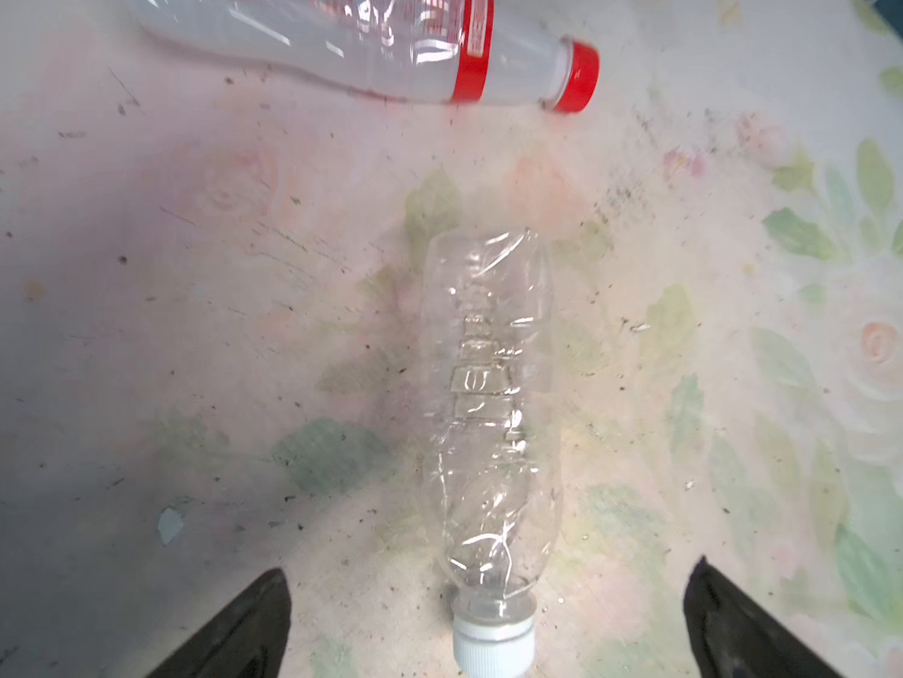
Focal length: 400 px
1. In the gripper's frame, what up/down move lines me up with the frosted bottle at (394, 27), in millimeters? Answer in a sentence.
For the arm to point straight at the frosted bottle at (394, 27), its up/down shift in the gripper's frame is 124 millimeters up.
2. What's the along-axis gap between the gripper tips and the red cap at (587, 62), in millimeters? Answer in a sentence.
Along the tool axis, the red cap at (587, 62) sits beyond the tool tip by 185 millimeters.
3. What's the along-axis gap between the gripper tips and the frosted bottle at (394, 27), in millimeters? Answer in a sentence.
Along the tool axis, the frosted bottle at (394, 27) sits beyond the tool tip by 144 millimeters.
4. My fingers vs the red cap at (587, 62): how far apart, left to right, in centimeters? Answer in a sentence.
To line the gripper up with the red cap at (587, 62), it needs to move 5.5 centimeters right.
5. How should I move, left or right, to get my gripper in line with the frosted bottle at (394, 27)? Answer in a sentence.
In the photo, the frosted bottle at (394, 27) is found to the left of the gripper.
